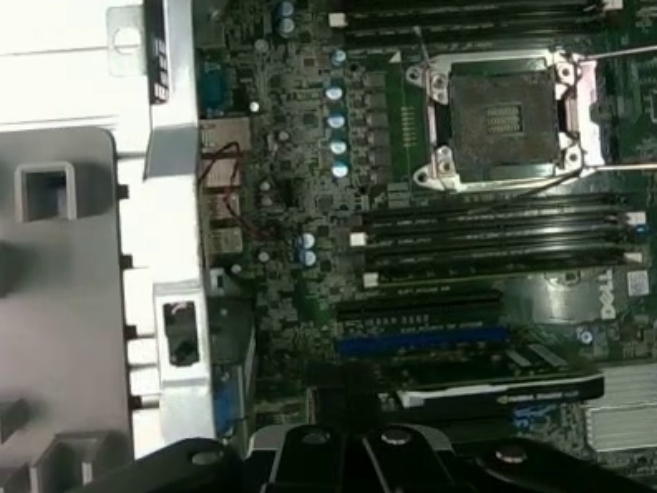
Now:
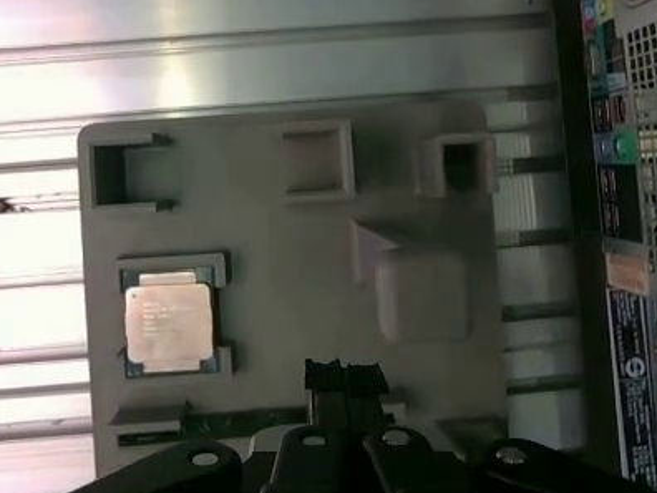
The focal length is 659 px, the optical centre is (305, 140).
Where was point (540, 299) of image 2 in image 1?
hidden
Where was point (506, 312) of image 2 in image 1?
[128, 331]
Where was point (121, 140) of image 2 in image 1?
out of view
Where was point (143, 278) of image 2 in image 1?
out of view
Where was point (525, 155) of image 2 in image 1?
hidden
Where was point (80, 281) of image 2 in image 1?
out of view
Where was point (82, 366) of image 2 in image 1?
out of view
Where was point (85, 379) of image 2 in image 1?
out of view
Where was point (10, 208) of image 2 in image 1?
out of view
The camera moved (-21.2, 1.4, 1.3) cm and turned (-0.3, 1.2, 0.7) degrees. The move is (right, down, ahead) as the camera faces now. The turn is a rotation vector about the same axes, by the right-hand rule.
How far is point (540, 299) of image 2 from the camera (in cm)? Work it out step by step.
In image 1: hidden, so can't triangulate
Estimated depth ≈ 35.5 cm
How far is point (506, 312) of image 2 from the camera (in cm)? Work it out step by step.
In image 1: (128, 331)
Lens distortion: small
Corrected for the turn = (128, 331) rotated by (0.3, -1.2, -0.7) degrees = (116, 331)
Parallax in x = 116 - 506 = -390 px
Pixels from centre = 116 - 305 = -189 px
Depth = (focal length × move right - pixels from centre × move ahead) / parallax = (659 × (-21.2) - (-189) × 1.3) / (-390) = (-13970.8 - (-245.7)) / (-390) = -13725.1 / (-390) = 35.2 cm
